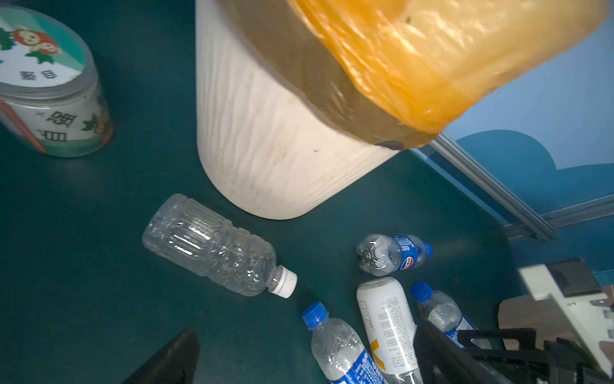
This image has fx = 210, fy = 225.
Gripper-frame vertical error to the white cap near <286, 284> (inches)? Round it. 4 in down.
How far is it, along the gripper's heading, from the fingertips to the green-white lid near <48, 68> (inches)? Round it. ~5 in.
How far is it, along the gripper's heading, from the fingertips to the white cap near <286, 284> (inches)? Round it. ~5 in.
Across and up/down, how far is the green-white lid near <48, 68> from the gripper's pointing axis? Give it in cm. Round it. 20 cm left, 10 cm up.
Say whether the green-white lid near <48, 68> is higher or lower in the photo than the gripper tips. Higher.
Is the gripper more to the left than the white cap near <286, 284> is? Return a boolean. False
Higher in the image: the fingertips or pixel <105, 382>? The fingertips.
